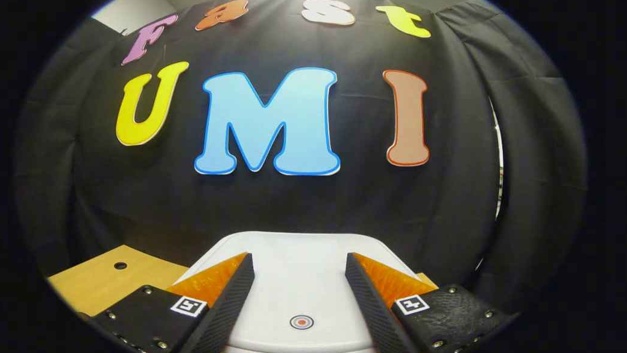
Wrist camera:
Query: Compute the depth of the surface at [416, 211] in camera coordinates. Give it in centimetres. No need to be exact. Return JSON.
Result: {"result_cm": 50}
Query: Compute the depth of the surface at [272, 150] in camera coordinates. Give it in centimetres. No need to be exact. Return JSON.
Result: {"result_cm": 41}
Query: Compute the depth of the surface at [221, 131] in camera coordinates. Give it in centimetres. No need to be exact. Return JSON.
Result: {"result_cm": 40}
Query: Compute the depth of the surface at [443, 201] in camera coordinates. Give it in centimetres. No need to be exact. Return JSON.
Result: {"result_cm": 50}
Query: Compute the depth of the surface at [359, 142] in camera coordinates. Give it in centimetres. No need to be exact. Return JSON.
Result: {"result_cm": 43}
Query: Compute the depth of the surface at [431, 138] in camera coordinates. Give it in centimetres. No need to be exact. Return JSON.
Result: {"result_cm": 47}
